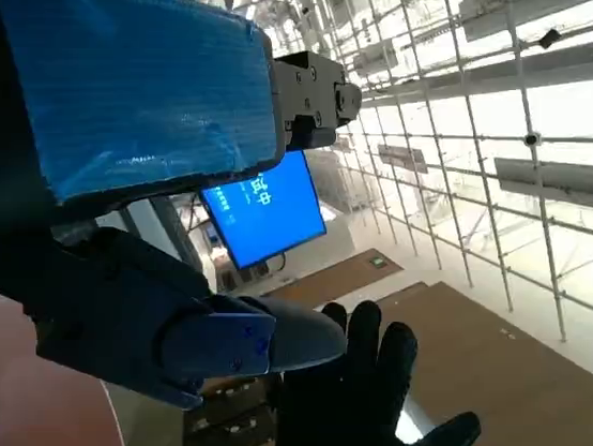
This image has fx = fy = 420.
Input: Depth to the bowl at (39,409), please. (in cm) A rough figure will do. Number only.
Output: 28
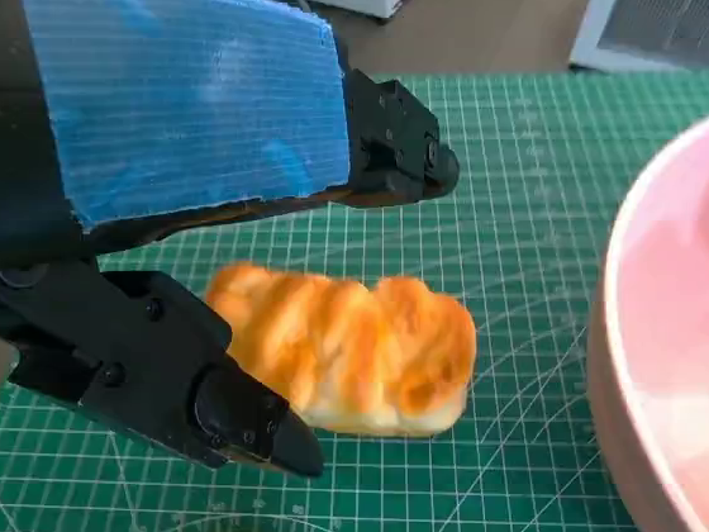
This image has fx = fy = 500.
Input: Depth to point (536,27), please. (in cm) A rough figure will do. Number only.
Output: 132
